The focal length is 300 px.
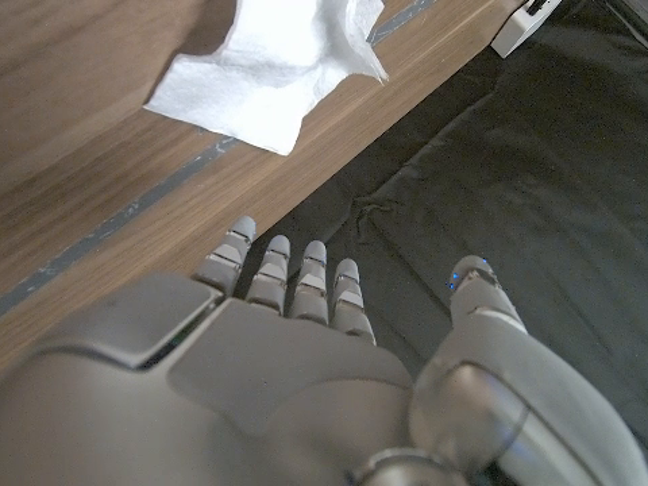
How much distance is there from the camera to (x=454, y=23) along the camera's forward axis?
41.8 cm

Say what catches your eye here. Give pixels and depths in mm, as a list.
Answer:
- tissue [265,61]: 189 mm

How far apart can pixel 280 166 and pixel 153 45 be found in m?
0.20

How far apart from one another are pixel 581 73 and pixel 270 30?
761 mm

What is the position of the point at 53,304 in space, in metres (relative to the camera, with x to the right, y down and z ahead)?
(-0.208, 0.044, 0.241)

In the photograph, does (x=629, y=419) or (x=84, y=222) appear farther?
(x=629, y=419)

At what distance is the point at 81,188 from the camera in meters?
0.18

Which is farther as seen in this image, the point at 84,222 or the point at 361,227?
the point at 361,227

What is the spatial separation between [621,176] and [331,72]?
0.68 meters

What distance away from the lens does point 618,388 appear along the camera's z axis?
50.0 cm

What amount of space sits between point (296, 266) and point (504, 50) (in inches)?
23.57

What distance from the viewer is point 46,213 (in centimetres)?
17.7

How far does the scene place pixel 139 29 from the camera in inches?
5.53

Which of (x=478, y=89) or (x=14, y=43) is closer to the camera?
(x=14, y=43)

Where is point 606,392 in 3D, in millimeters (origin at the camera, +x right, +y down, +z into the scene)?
(499, 243, 497)

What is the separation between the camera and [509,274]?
52.2 cm

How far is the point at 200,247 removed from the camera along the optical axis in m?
0.36

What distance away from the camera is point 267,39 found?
0.18 meters
